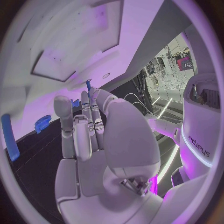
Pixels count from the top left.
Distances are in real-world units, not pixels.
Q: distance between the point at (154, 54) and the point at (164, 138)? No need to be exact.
389 cm
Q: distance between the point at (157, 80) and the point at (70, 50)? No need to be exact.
415 cm
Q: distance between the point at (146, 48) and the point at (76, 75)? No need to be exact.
17 cm
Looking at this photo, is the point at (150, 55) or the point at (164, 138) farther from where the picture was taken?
The point at (164, 138)
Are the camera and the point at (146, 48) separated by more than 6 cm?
Yes
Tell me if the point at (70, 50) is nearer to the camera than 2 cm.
No
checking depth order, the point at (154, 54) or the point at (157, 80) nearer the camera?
The point at (154, 54)
